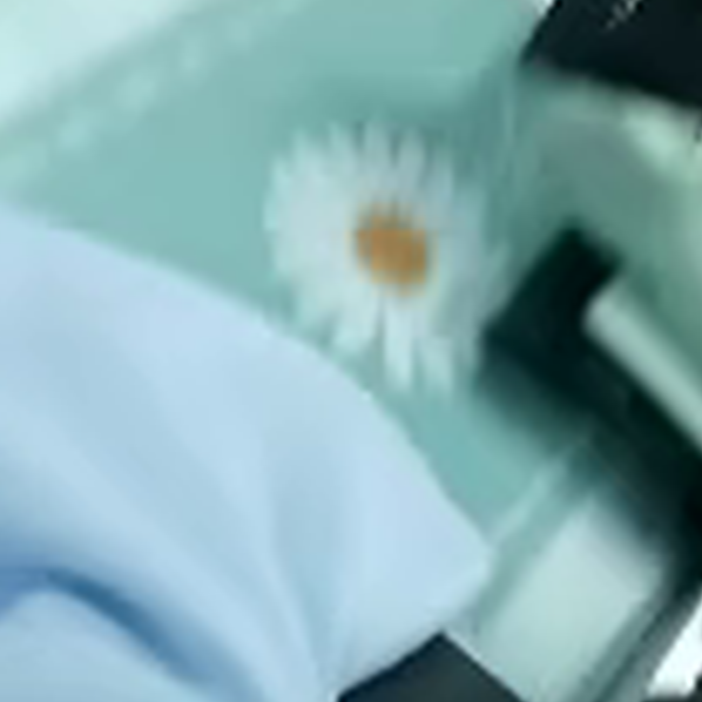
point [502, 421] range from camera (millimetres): 683
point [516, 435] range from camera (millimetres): 685
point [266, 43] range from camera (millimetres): 705
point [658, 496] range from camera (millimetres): 718
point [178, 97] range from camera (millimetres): 660
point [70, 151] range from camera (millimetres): 615
